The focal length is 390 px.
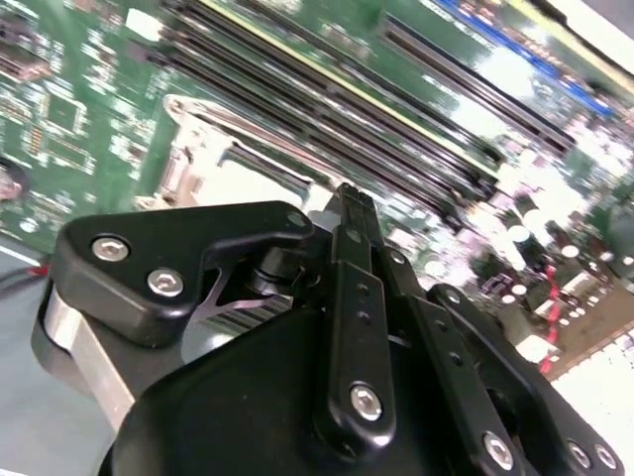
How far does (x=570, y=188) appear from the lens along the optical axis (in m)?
0.171

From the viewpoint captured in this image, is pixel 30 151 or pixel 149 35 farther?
pixel 30 151

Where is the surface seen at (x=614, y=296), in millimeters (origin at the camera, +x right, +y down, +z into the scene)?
(135, 27, 176)

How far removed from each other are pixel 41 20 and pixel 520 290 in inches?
9.38

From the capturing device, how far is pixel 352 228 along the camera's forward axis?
127 millimetres

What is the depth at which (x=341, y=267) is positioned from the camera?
0.320 feet

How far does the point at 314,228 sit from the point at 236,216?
0.083 feet

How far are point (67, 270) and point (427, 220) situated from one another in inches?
6.02

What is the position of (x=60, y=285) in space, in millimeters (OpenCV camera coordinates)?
(-46, 9, 70)

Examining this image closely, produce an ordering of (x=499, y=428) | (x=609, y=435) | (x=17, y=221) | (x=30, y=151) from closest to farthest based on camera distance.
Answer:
(x=499, y=428)
(x=609, y=435)
(x=30, y=151)
(x=17, y=221)

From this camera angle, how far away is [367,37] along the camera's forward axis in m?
0.145

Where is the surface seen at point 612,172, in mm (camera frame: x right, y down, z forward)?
(126, -27, 165)

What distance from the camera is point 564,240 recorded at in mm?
178

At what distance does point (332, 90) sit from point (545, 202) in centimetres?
10.8

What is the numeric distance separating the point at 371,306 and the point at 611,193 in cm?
14.7

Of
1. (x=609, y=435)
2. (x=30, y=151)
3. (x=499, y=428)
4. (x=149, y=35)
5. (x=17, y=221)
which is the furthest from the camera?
(x=17, y=221)

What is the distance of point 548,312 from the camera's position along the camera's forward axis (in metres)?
0.190

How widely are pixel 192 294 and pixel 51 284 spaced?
0.088ft

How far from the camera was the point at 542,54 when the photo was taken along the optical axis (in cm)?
11.2

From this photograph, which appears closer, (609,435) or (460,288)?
(609,435)

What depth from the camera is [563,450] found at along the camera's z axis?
0.078 m

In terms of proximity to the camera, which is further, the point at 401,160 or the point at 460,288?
the point at 460,288

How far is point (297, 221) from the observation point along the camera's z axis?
115mm
